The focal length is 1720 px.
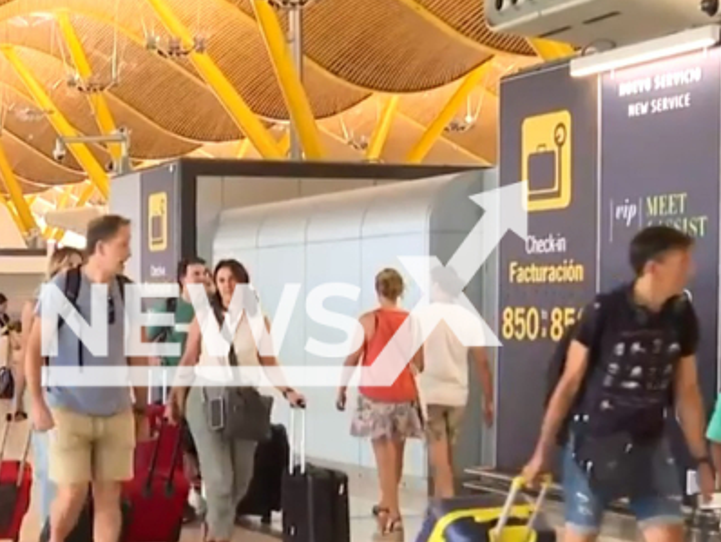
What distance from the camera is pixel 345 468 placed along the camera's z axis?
1475 cm

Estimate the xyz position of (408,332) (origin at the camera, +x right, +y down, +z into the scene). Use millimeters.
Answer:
(284, 365, 10220)

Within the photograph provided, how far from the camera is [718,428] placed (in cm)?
703

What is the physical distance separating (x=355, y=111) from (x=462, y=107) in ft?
12.0

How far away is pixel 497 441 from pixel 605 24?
9.76 ft

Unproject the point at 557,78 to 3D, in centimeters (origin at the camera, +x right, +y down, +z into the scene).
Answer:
(120, -117, 1061)

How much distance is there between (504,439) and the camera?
11.3m

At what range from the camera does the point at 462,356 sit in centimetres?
1051

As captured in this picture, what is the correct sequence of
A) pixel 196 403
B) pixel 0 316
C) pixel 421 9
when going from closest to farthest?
pixel 196 403 → pixel 0 316 → pixel 421 9

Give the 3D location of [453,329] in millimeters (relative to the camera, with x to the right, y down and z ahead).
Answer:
(576, 358, 10679)

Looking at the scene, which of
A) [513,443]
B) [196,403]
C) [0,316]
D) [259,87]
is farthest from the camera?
[259,87]

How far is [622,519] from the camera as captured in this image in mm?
10142

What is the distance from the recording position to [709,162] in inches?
363

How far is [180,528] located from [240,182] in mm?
6858

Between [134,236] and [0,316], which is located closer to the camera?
[134,236]

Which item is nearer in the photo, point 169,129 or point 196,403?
point 196,403

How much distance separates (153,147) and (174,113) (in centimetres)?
529

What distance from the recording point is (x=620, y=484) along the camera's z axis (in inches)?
230

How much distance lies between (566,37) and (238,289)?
258 cm

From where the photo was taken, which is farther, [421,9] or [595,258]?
[421,9]

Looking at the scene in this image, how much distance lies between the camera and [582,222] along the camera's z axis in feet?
33.9

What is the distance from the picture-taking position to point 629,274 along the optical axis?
32.1 ft

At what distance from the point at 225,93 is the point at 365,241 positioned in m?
25.4
